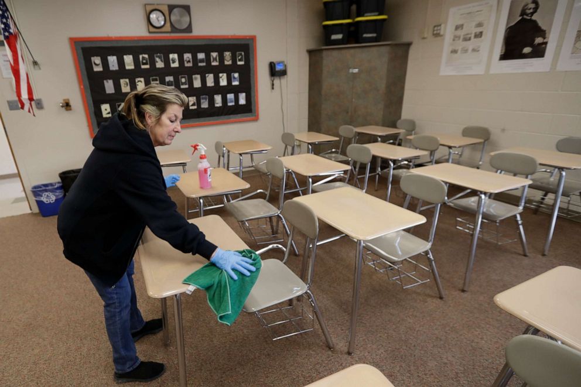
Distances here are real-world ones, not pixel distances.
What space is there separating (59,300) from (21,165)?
2.41 metres

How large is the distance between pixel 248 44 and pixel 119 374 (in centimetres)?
433

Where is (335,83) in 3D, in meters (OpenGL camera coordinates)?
(0.70, 1.69, -4.90)

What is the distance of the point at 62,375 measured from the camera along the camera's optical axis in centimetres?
166

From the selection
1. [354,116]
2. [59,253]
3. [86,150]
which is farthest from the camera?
[354,116]

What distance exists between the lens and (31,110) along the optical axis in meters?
3.42

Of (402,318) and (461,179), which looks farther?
(461,179)

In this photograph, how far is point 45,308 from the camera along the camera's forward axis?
2172 mm

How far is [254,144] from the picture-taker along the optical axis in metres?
4.02

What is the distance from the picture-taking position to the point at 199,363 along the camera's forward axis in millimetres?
1704

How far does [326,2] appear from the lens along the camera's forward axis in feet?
15.2

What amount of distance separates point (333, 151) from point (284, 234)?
210 centimetres

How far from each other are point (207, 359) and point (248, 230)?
1.25m

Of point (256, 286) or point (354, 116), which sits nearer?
point (256, 286)

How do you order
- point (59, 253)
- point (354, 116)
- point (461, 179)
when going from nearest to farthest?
point (461, 179)
point (59, 253)
point (354, 116)

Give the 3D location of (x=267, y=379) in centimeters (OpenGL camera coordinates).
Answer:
(-12, -94, -161)

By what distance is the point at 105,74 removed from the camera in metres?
3.93

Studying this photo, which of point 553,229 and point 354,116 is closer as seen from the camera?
point 553,229

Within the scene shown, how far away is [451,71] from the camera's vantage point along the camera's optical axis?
4.28 meters

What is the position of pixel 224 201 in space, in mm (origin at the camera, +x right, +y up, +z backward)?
(-571, -66, -2766)

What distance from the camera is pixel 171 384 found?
1.58 m

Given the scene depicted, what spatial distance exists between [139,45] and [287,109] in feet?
7.45

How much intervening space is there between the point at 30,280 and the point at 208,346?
171cm
